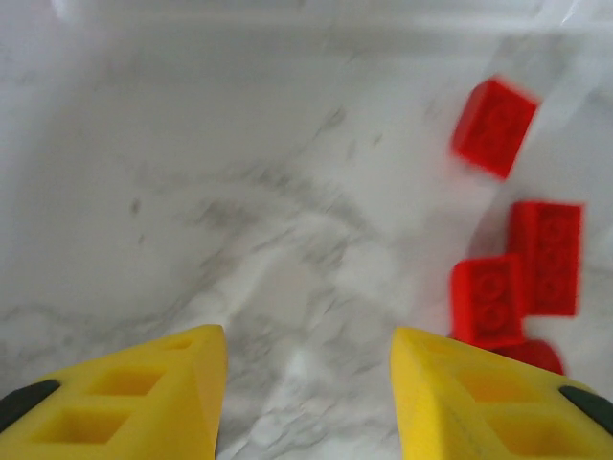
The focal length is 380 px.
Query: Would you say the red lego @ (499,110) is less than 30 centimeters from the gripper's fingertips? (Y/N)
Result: Y
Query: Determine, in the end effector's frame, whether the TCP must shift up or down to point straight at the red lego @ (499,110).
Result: up
